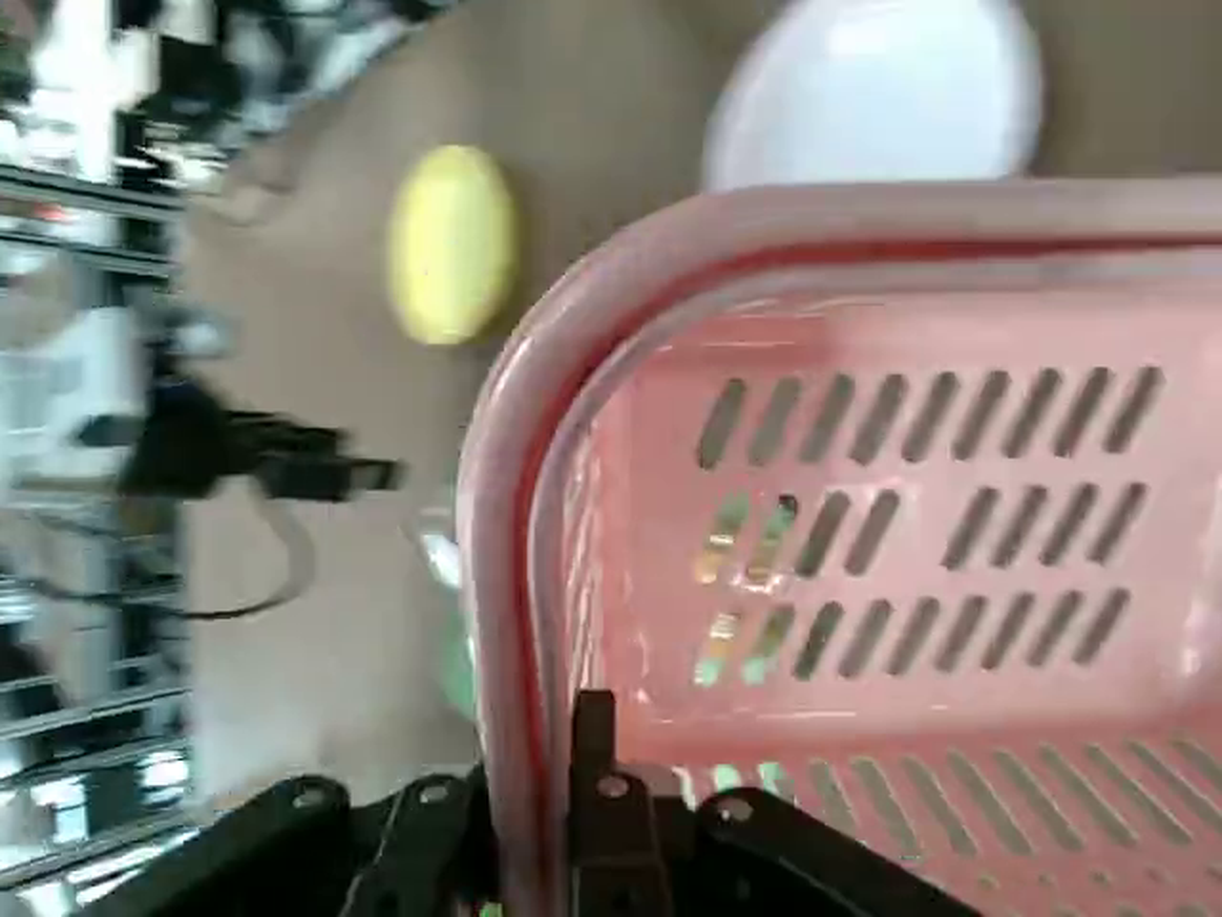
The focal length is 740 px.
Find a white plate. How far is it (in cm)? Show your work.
Position in the image: (860, 90)
Edge pixels: (723, 96), (1039, 84)
Span in the image = √((1039 - 723)² + (96 - 84)²) = 316 px
Actual span ≈ 18.3 cm
Distance = focal length · actual span / span in the image = 740 · 18.3 / 316 = 42.9 cm
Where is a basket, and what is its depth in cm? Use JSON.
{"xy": [837, 478], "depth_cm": 28.2}
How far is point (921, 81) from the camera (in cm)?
38.6
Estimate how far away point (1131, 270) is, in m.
0.089
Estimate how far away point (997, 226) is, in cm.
9.0
